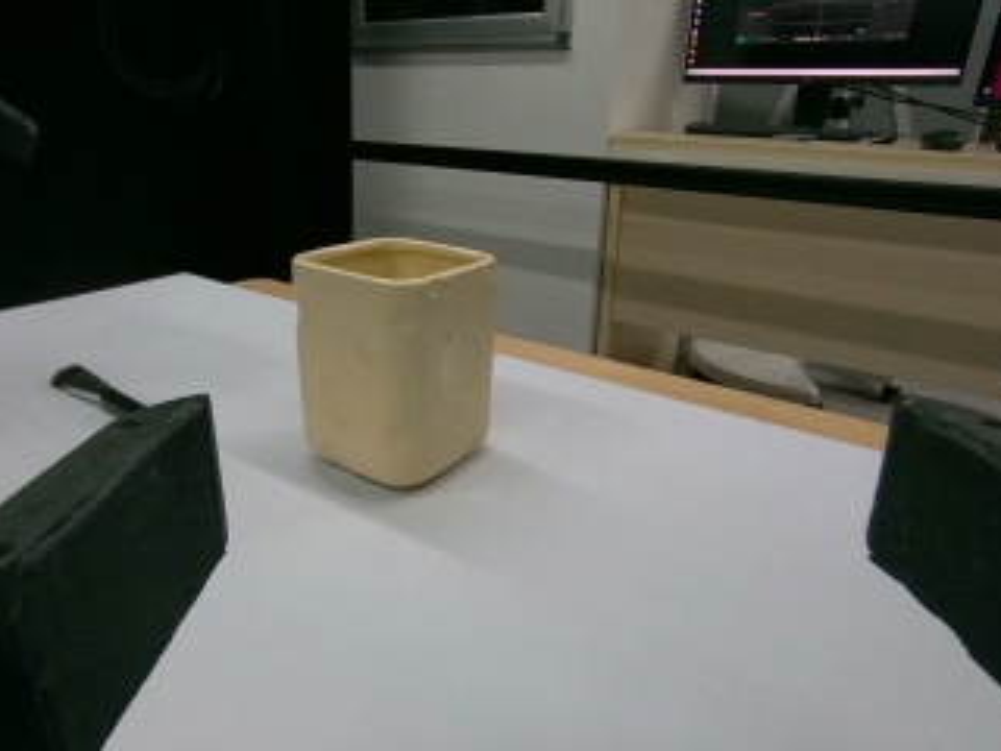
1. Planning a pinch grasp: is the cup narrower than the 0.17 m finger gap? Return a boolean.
true
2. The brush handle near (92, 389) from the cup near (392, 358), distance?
about 0.238 m
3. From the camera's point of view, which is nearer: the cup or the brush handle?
the cup
